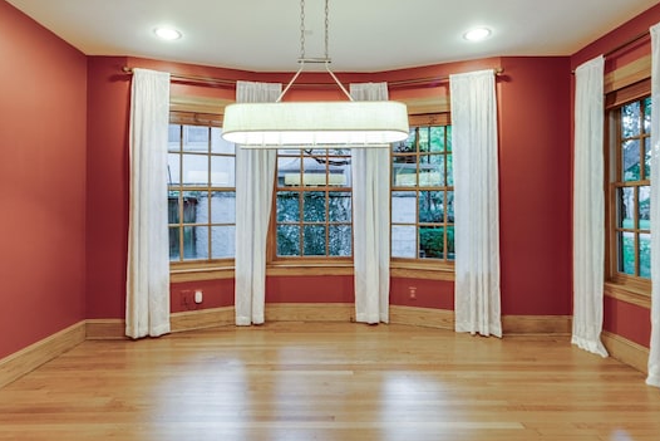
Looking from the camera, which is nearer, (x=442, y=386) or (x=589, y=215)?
(x=442, y=386)

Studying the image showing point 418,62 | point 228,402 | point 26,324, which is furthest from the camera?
point 418,62

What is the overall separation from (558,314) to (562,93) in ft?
6.87

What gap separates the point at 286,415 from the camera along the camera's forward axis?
8.45 feet

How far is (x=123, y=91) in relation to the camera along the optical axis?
408 centimetres

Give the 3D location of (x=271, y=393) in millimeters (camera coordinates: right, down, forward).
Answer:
(-382, 1128, 2871)

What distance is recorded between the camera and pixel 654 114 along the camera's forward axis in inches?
121

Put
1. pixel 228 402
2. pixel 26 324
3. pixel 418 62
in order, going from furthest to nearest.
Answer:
pixel 418 62 → pixel 26 324 → pixel 228 402

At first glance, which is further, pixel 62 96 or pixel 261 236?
pixel 261 236

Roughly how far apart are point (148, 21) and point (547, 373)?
3.96m

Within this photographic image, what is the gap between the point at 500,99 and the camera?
427 cm

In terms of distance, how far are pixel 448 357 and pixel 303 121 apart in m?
2.35

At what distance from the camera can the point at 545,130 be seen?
4238 millimetres

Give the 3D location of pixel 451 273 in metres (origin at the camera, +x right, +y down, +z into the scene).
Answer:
(1.21, 0.53, 4.46)

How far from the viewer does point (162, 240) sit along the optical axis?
412cm

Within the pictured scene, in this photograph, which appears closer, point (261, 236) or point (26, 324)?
point (26, 324)

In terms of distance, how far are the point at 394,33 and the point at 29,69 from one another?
2837 mm

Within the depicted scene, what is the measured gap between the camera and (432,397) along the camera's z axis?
2.83m

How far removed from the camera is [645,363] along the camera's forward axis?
3.31 m

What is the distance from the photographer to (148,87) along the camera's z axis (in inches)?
160

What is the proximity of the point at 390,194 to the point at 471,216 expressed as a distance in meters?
0.86

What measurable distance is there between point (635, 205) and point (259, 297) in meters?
3.42

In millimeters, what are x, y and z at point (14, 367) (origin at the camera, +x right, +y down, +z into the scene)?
(-2242, 1042, 3069)
